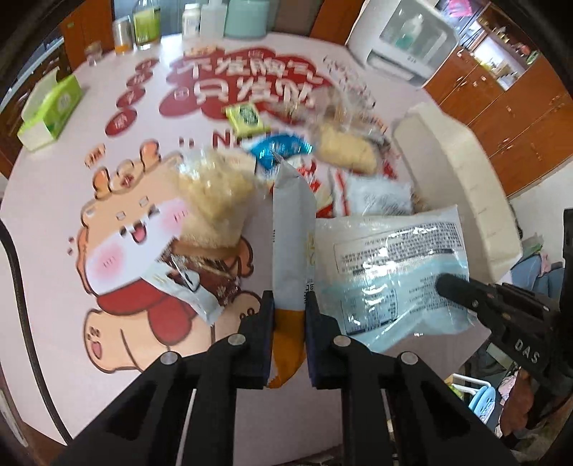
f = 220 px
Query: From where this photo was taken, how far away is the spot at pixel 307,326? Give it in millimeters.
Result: That's 91 millimeters.
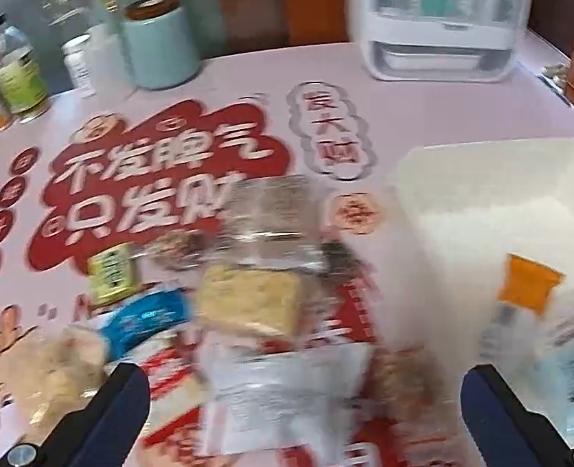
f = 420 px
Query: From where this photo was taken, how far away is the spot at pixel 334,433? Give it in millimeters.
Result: That's 250 millimeters.
